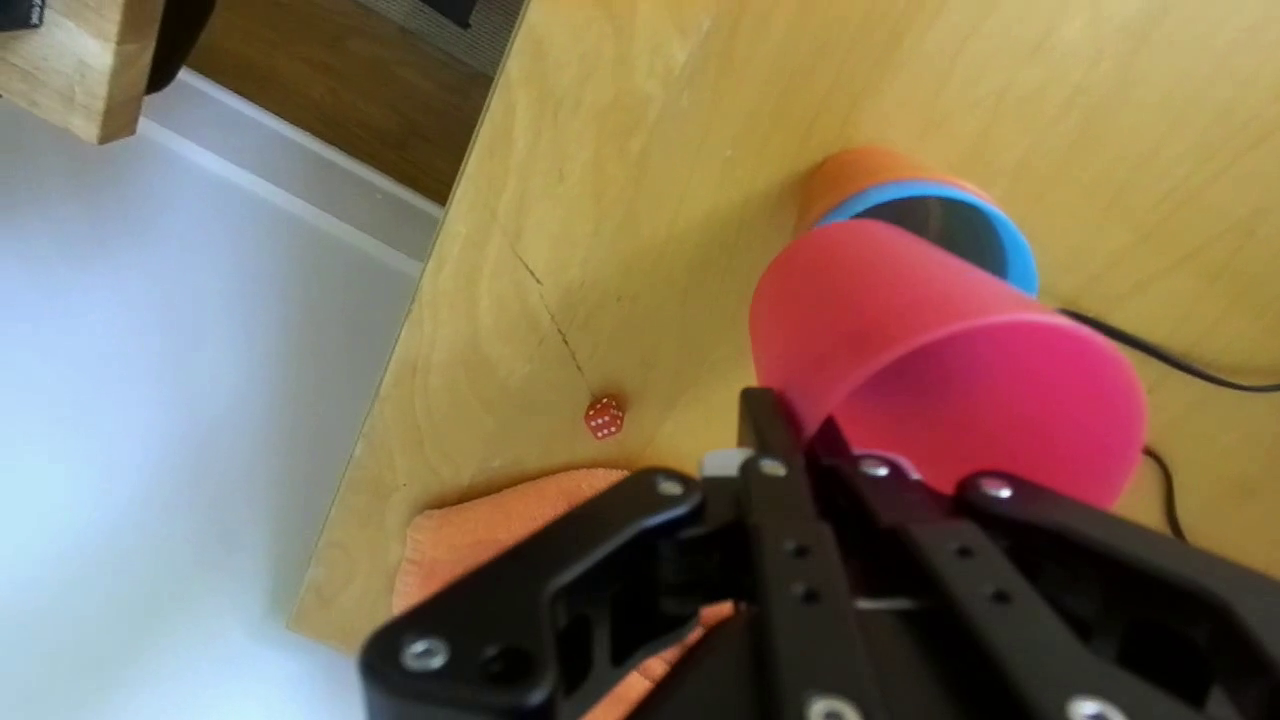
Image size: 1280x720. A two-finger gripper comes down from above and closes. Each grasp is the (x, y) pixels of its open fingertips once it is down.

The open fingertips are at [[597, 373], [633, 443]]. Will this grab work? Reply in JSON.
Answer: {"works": true}

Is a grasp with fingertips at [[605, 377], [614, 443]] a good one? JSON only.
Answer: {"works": true}

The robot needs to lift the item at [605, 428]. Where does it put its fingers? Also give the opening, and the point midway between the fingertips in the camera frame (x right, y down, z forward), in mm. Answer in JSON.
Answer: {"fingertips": [[567, 401], [643, 422]], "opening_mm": 42, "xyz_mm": [-21, 26, 388]}

